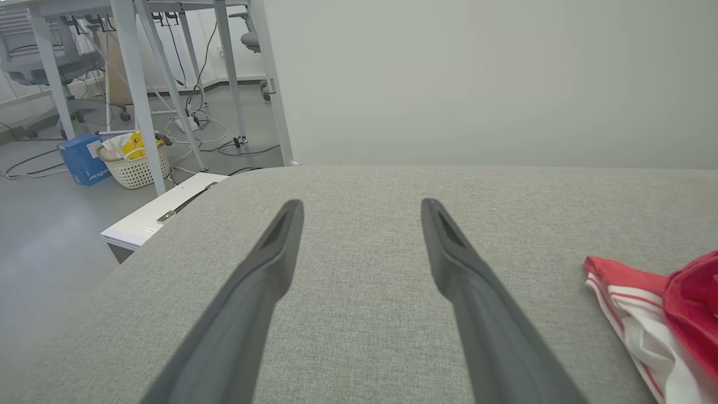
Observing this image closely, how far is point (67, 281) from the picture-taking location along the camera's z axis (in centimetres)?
90.2

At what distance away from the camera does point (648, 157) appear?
601 millimetres

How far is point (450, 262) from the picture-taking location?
8.1 centimetres

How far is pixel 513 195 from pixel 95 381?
0.439m

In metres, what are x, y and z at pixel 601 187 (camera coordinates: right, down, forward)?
(0.303, -0.019, 0.369)

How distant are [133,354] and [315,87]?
1.910 ft

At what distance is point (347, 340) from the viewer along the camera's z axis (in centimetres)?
22.5

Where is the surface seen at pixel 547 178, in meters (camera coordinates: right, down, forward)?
(0.251, -0.032, 0.396)

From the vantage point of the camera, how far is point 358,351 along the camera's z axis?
218 millimetres

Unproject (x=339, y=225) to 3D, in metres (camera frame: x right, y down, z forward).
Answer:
(-0.023, 0.027, 0.335)

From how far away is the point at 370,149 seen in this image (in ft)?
2.363

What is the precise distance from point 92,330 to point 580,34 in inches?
31.31

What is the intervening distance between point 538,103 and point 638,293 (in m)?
0.487

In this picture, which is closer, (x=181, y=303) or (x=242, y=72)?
(x=181, y=303)

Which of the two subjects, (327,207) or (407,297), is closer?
(407,297)

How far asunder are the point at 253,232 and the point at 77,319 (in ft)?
0.597

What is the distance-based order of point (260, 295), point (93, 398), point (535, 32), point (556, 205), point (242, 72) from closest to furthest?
1. point (260, 295)
2. point (93, 398)
3. point (556, 205)
4. point (535, 32)
5. point (242, 72)

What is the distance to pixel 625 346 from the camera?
0.665 feet

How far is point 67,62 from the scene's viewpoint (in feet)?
5.981

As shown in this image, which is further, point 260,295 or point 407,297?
point 407,297

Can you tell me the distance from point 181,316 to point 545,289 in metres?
0.308

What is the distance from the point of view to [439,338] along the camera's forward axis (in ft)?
0.724

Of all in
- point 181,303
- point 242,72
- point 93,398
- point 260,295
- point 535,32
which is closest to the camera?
point 260,295
